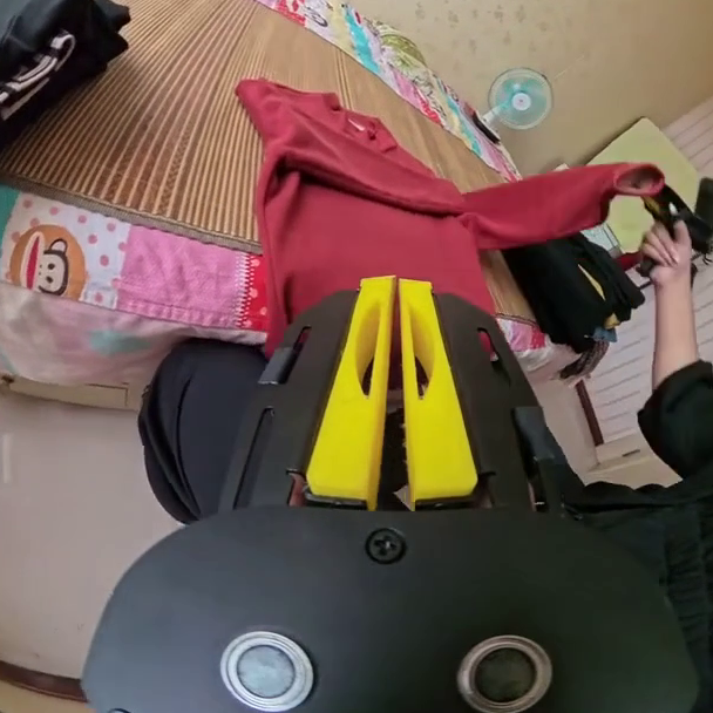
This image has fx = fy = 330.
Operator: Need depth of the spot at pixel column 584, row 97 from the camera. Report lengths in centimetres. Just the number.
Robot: 142.5
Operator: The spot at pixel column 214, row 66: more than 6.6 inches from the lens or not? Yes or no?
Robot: yes
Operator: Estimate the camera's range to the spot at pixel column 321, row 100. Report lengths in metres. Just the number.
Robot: 0.485
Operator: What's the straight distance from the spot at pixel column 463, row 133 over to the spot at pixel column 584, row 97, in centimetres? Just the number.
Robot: 134.7
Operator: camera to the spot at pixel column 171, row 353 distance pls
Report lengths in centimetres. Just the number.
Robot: 30.6
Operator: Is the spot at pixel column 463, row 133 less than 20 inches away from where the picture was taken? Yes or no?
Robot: no
